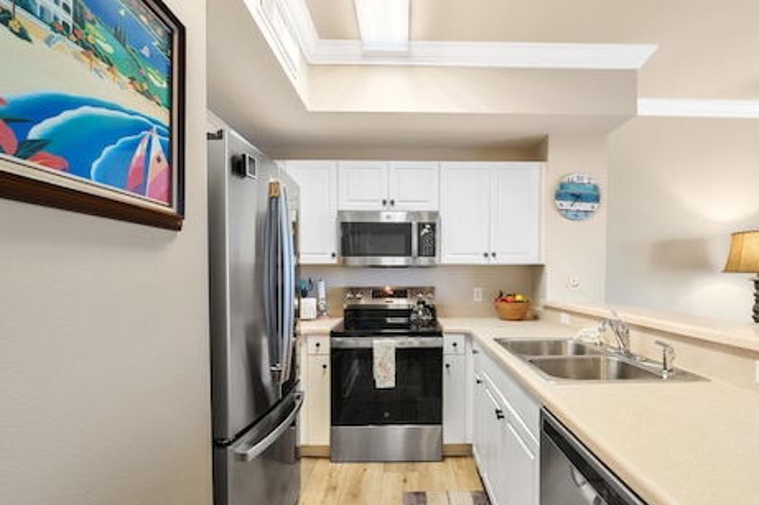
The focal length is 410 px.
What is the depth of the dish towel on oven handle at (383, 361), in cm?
273.6
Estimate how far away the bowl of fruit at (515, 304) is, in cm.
321.5
